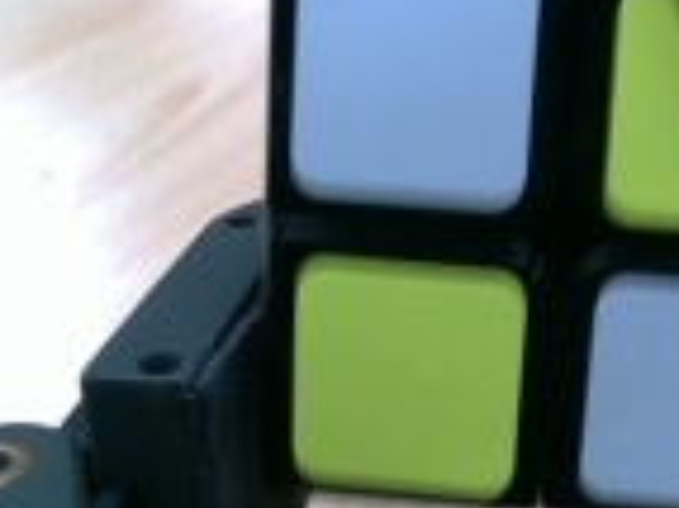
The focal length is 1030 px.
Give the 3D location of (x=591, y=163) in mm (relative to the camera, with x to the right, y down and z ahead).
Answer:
(17, -6, 67)

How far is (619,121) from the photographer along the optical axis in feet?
0.211

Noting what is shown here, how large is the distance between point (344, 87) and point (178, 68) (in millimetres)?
259

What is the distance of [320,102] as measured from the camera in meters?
0.071

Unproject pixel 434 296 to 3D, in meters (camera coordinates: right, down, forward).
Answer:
(0.007, 0.003, 0.072)

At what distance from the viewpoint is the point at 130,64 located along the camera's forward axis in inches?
12.85

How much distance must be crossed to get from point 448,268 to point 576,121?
0.044 ft

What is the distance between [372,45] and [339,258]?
0.015 meters

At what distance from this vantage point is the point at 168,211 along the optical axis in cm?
26.8

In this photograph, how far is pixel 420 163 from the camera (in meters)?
0.070

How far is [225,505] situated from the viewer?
7.7 cm

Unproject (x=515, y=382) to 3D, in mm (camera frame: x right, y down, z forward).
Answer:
(13, 9, 72)

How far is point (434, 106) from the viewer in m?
0.069

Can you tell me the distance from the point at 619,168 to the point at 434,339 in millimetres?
18

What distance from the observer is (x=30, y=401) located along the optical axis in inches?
8.84

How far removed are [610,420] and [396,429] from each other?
0.016 meters

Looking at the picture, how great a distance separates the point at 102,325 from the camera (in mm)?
239
